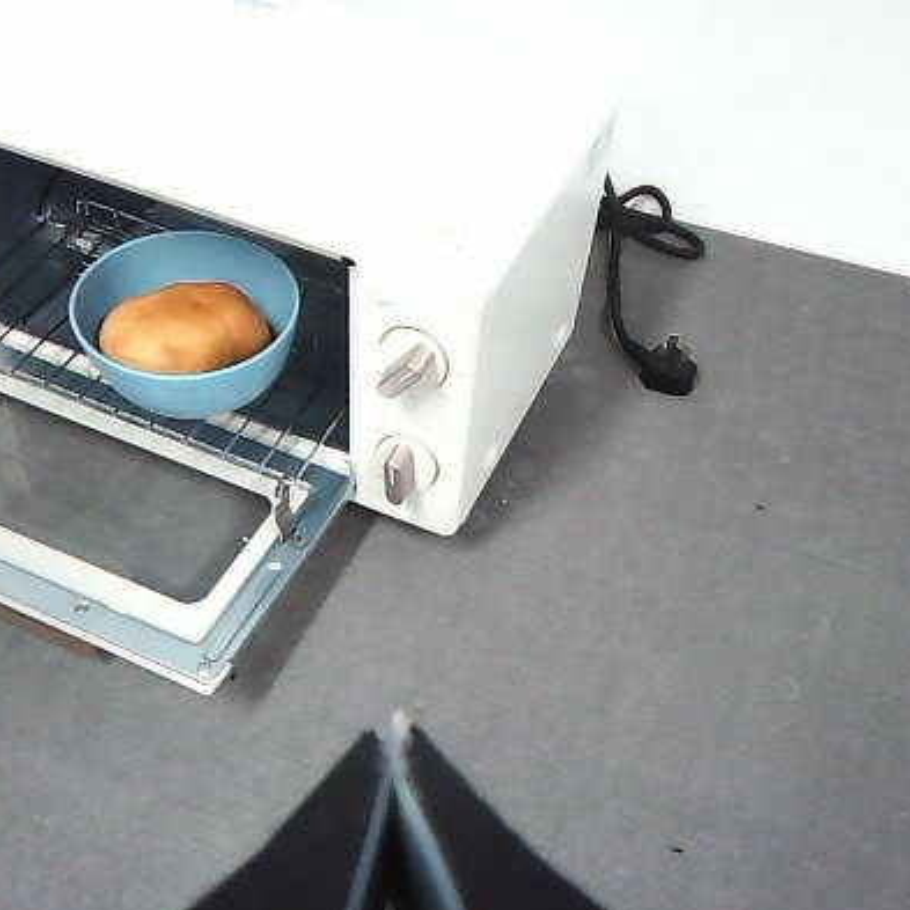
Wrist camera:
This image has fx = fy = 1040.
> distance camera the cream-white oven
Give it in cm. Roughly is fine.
51
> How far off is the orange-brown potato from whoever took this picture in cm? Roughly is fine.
53
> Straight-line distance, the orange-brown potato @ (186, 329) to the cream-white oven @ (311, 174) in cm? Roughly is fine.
10
